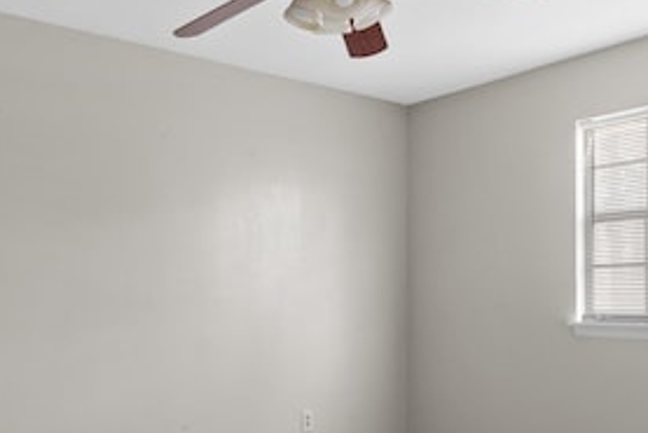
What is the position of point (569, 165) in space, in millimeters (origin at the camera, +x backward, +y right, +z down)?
(-4158, 1249, -244)

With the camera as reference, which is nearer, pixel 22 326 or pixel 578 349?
pixel 22 326

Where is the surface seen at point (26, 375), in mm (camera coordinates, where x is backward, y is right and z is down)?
(-2954, -1339, 715)

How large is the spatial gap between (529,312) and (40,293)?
2.69 meters

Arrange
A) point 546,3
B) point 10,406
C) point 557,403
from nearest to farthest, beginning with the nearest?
1. point 10,406
2. point 546,3
3. point 557,403

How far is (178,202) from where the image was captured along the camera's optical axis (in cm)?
363

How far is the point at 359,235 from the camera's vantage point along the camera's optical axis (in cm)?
458

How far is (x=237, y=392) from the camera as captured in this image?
3786mm

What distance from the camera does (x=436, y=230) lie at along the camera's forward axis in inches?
186

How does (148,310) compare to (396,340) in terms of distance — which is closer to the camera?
(148,310)

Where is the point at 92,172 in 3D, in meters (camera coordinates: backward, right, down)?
(-3.30, -1.12, -0.22)

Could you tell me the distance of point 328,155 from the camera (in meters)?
4.45

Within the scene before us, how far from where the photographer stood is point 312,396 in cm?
417

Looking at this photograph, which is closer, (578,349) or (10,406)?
(10,406)

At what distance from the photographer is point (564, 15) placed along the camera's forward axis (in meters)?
3.56

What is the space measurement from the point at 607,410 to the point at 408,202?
1734mm

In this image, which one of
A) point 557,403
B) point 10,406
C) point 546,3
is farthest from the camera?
point 557,403

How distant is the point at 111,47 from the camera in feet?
11.3

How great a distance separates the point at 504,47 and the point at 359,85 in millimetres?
866

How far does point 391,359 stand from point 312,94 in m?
1.74

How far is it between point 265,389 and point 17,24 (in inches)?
90.0

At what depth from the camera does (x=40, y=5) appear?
3.03m

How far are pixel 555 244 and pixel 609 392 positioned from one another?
816mm
